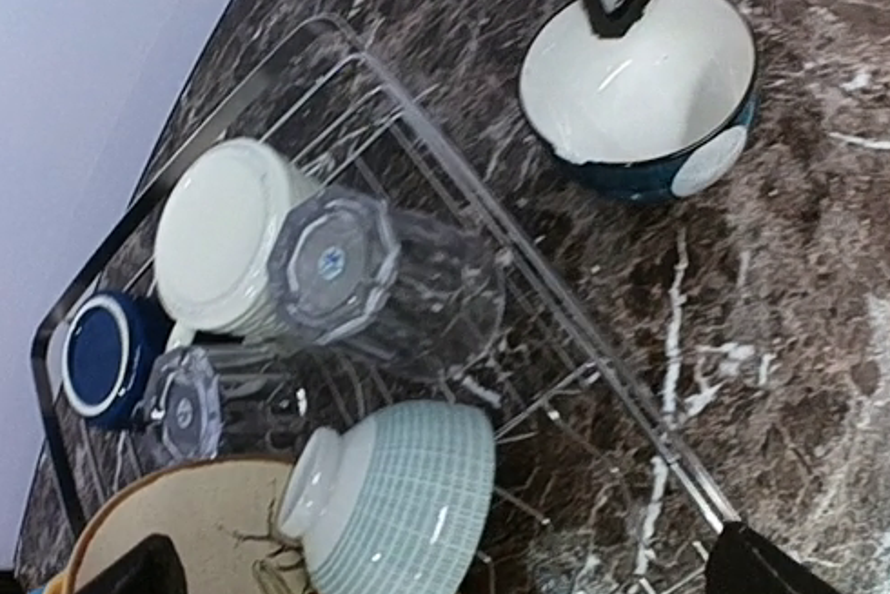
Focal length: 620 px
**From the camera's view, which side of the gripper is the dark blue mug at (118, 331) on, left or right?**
left

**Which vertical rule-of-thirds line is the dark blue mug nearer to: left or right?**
left

